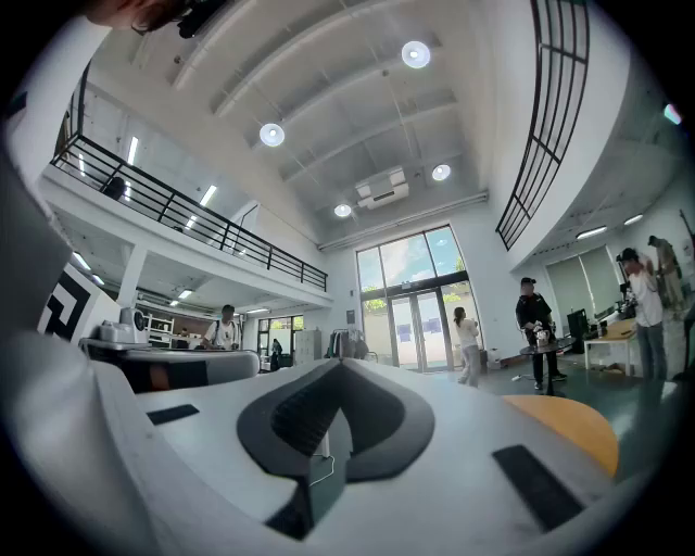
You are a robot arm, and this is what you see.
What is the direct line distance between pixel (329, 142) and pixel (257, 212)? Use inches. About 107.7 inches, straight-line.
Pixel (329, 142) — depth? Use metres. The camera is 3.688 metres from pixel (329, 142).
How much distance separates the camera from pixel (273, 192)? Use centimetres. 438.7 centimetres.
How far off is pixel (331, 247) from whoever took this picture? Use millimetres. That's 6162 millimetres.
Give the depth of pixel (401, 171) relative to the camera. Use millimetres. That's 3742 millimetres.
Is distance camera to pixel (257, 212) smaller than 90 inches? no
